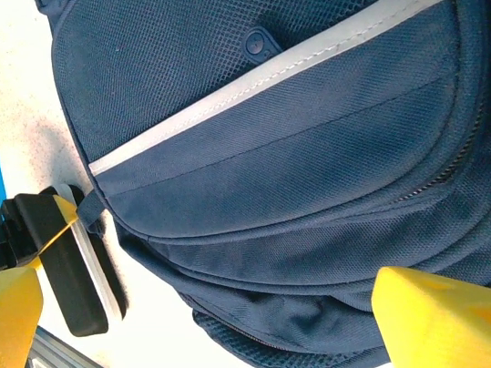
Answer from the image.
Where, left or right, would the zipper near (x=445, y=176) be in a left-right mirrored copy of the picture? -> left
Would pushing the zipper near (x=445, y=176) toward the gripper mean moving it leftward in the camera's view? -> yes
